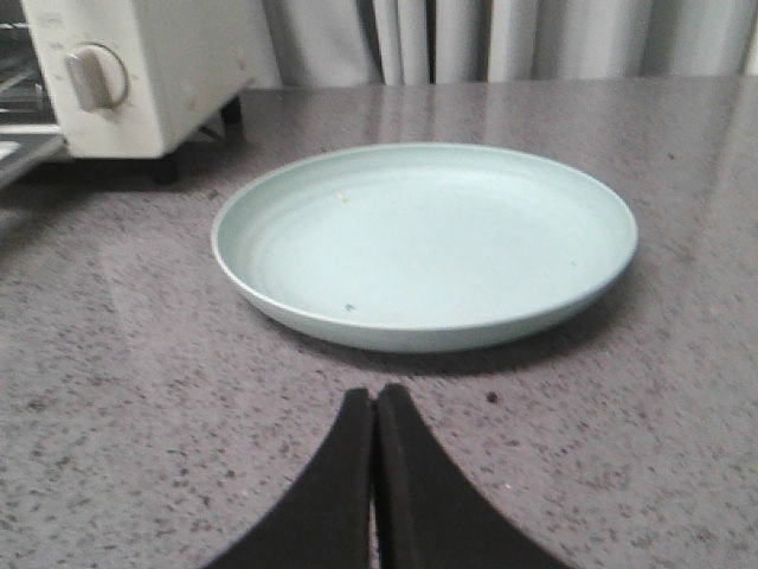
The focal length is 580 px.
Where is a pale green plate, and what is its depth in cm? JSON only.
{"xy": [391, 248], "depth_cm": 30.3}
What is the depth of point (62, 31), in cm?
33.1
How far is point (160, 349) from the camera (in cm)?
24.4
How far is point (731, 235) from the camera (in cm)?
30.7
